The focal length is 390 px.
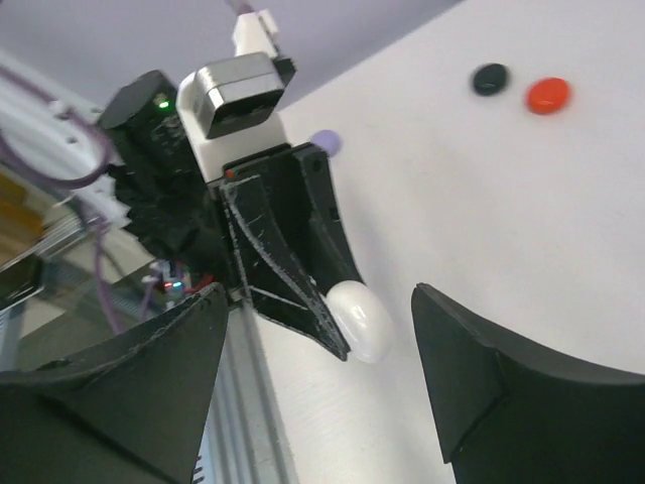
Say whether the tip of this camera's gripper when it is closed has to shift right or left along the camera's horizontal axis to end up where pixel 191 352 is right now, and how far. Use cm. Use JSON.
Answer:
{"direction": "left", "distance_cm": 3.5}

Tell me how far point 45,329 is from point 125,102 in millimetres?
607

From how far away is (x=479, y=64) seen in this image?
21.99 inches

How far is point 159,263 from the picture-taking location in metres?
0.594

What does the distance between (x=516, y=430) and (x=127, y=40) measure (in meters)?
0.727

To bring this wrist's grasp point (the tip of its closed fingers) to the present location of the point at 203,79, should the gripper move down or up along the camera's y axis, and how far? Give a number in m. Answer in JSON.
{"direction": "up", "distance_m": 0.099}

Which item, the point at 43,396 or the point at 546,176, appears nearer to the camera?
the point at 43,396

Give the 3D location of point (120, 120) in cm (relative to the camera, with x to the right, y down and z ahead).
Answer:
(-13.4, -8.2, 25.7)

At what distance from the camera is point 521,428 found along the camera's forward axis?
6.9 cm

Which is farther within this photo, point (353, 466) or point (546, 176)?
point (546, 176)

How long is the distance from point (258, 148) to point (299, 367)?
26.7 cm

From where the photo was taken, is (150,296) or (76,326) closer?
(150,296)

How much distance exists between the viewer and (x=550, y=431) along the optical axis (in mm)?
61

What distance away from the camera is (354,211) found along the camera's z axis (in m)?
0.509

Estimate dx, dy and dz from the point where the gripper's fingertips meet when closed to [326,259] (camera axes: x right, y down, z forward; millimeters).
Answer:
(3, -8, 102)

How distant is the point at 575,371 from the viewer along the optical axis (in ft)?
0.223

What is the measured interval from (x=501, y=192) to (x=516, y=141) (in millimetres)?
76

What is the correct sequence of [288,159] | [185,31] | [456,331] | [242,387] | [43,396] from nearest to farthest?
1. [43,396]
2. [456,331]
3. [288,159]
4. [242,387]
5. [185,31]

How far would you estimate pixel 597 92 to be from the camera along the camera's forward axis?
1.505 feet

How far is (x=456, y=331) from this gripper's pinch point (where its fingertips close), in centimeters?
6.0

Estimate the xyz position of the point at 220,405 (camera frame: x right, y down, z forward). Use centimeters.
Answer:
(-11.7, 18.2, 44.1)

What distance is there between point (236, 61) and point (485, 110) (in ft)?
1.360

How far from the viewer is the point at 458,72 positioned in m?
0.567

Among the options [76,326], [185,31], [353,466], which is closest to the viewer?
[353,466]

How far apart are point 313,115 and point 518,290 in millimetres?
424

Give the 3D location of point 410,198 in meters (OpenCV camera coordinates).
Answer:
(0.107, -0.058, 0.485)

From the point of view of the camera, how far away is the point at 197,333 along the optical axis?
0.367 ft
